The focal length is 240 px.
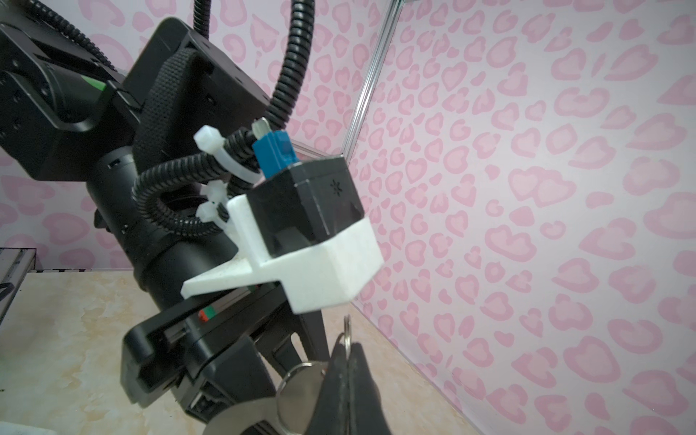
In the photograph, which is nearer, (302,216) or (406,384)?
(302,216)

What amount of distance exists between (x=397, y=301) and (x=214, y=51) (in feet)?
2.35

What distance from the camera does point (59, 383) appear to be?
334mm

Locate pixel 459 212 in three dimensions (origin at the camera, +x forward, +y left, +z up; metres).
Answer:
(0.639, -0.298, 0.014)

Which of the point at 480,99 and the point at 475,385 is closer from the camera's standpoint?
the point at 475,385

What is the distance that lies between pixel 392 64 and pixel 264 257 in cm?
95.1

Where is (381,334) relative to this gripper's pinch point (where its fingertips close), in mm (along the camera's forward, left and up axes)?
(617, -106, -267)

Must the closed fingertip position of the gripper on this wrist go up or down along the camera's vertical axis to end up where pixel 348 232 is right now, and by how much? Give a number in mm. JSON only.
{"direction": "up", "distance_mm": 46}

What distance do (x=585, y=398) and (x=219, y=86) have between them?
691 mm

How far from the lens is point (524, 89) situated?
56.4 centimetres

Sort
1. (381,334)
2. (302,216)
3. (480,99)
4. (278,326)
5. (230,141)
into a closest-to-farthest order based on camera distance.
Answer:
(302,216) < (230,141) < (278,326) < (480,99) < (381,334)

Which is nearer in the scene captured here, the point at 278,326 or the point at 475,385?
the point at 278,326

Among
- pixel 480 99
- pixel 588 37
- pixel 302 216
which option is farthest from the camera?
pixel 480 99

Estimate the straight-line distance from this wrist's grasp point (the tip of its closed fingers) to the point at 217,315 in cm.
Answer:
6.3

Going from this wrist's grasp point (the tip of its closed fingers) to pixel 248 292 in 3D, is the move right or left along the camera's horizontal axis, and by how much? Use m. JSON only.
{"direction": "left", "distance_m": 0.051}

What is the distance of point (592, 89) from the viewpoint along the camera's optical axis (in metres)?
0.48

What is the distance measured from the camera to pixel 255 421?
107mm

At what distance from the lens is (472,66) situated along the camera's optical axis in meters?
0.66

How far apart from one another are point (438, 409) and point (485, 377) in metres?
0.13

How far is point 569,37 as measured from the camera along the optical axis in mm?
513

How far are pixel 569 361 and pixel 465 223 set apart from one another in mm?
316

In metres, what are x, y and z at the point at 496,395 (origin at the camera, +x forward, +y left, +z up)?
(0.529, -0.330, -0.360)

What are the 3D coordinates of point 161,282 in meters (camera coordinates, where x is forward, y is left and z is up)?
(0.128, 0.097, -0.032)

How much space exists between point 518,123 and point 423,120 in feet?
0.83

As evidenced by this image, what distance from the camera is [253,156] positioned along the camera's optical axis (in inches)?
3.74

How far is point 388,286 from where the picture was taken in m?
0.76

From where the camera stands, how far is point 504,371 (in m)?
0.53
